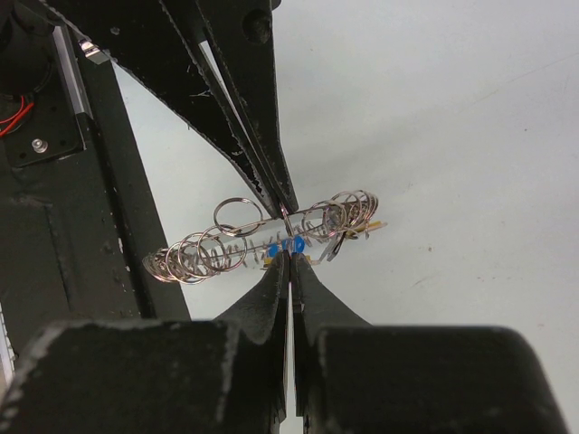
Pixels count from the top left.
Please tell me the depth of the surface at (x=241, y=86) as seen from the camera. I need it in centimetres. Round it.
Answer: about 11cm
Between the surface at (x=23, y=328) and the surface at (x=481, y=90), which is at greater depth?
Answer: the surface at (x=481, y=90)
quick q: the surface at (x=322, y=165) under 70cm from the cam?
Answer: yes
